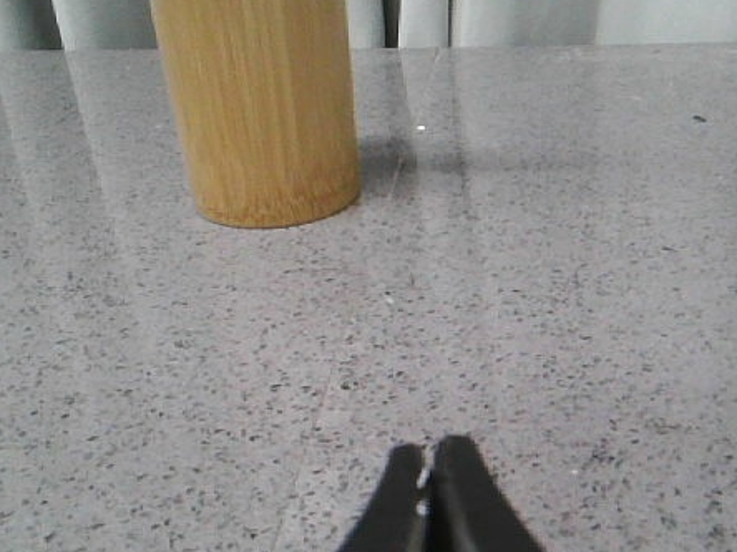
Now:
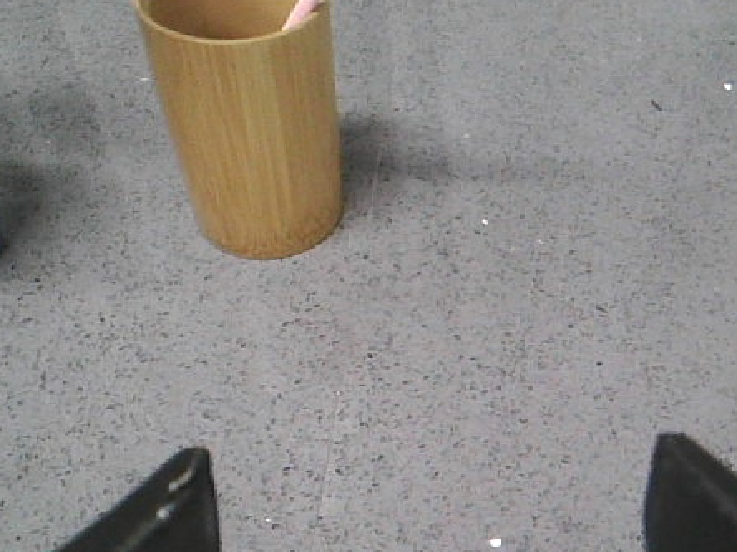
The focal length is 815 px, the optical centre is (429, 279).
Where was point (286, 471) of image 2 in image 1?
[275, 388]
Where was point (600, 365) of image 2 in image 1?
[677, 290]
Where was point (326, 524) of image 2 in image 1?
[324, 435]
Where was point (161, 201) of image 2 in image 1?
[159, 195]
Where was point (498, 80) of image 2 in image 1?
[526, 112]
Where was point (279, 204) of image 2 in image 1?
[283, 143]
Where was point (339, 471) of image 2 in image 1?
[345, 386]
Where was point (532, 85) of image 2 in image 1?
[562, 114]
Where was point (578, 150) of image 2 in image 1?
[619, 148]
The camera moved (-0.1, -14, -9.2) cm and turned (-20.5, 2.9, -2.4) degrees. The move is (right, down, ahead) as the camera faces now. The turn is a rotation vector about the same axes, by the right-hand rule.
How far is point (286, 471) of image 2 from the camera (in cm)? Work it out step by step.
In image 1: (275, 388)
Lens distortion: small
Without the rotation = (275, 388) rotated by (20.5, -2.9, 2.4) degrees = (230, 84)
Parallax in y = 84 − 471 = -387 px
Pixels from centre = 84 − 279 = -195 px
Depth = (focal length × move down − pixels from centre × move ahead) ÷ parallax = (815 × (-14) − (-195) × (-9.2)) ÷ (-387) = (-11410 − 1794) ÷ (-387) = -13204 ÷ (-387) = 34.1 cm
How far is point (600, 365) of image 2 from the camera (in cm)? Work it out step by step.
In image 1: (677, 290)
Lens distortion: small
Without the rotation = (677, 290) rotated by (20.5, -2.9, 2.4) degrees = (651, -1)
Parallax in y = -1 − 365 = -366 px
Pixels from centre = -1 − 279 = -280 px
Depth = (focal length × move down − pixels from centre × move ahead) ÷ parallax = (815 × (-14) − (-280) × (-9.2)) ÷ (-366) = (-11410 − 2576) ÷ (-366) = -13986 ÷ (-366) = 38.2 cm
